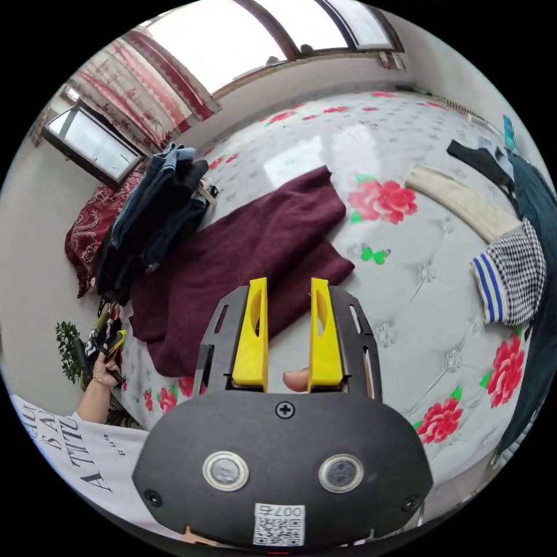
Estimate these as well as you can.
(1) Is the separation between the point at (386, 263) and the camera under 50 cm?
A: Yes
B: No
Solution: A
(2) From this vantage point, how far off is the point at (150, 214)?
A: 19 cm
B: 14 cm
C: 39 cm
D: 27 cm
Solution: C
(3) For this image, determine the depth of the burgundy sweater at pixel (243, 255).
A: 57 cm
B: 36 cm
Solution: B
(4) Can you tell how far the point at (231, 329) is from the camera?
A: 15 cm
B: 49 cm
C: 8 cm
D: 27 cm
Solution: C
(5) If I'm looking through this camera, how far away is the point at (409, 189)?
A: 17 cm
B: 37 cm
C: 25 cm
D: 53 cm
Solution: C
